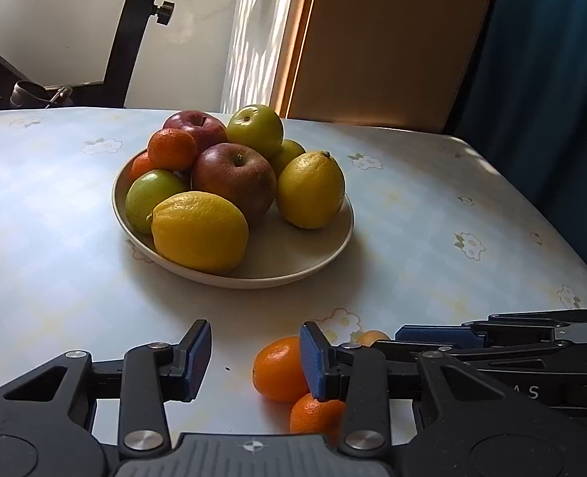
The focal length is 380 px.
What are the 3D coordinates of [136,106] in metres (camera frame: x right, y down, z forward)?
(-0.472, -0.406, 1.024)

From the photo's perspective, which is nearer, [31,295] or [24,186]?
[31,295]

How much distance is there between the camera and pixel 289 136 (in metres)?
0.461

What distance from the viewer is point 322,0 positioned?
437mm

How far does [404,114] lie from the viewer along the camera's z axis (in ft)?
1.979

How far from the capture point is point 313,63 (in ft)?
1.649

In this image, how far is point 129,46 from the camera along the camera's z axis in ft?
2.180

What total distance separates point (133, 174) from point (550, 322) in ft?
1.062

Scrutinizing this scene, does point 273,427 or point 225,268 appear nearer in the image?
point 273,427

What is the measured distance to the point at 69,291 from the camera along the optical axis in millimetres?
218

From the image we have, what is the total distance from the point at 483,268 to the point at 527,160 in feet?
1.175

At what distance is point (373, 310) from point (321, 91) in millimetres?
381

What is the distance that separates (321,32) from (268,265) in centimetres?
36.9

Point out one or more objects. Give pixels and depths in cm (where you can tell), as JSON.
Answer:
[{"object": "beige plate", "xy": [310, 262]}, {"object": "wooden panel", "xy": [387, 9], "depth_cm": 46.3}]

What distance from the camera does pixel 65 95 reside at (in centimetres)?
53.0

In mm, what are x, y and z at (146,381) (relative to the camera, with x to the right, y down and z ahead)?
(-34, 34, 80)

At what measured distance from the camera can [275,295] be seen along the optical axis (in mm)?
263

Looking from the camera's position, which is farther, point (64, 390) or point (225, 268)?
point (225, 268)
